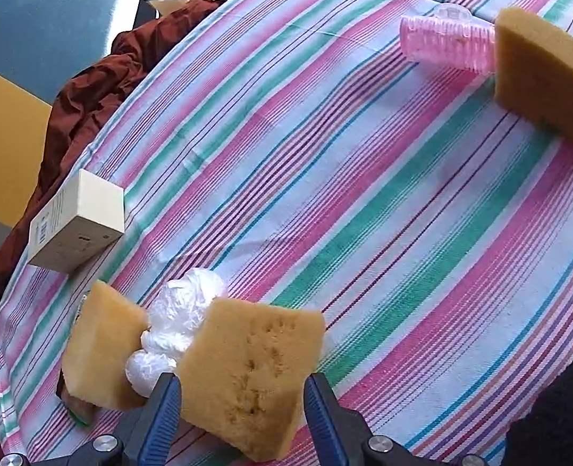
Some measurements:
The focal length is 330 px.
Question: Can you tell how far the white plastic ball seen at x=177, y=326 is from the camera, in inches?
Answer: 6.6 in, roughly.

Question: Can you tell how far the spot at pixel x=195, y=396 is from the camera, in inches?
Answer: 5.6 in, roughly.

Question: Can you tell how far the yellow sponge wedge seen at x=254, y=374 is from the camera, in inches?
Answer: 5.5 in, roughly.

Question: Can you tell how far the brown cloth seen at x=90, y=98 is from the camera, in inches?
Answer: 18.4 in, roughly.

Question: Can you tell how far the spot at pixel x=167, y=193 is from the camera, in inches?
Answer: 9.9 in, roughly.

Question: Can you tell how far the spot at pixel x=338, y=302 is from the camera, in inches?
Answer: 6.3 in, roughly.

